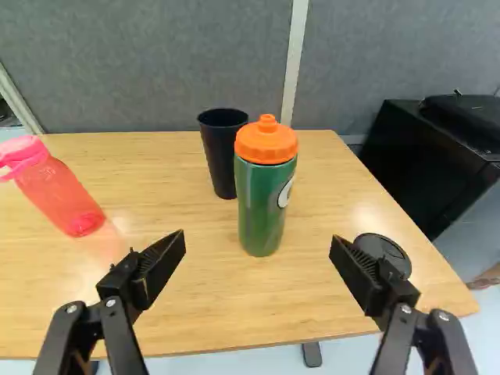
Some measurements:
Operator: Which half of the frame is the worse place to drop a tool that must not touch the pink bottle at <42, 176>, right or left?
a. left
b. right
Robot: a
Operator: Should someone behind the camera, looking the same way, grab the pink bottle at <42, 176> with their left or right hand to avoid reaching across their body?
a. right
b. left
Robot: b
